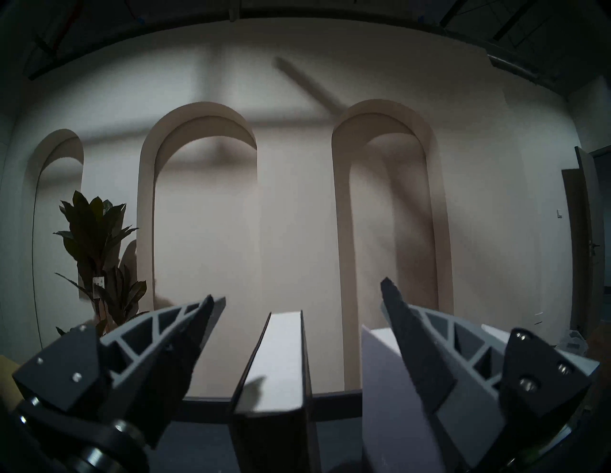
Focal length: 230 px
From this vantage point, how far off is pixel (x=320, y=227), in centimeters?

146.8 centimeters.

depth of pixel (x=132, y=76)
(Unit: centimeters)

146.5 centimeters.

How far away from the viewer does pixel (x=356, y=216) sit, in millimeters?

1688 millimeters.

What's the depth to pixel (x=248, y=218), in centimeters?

163.0 centimeters.

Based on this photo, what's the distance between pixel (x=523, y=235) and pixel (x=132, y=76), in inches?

128.3 inches.

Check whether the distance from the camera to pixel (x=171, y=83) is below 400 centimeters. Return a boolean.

True

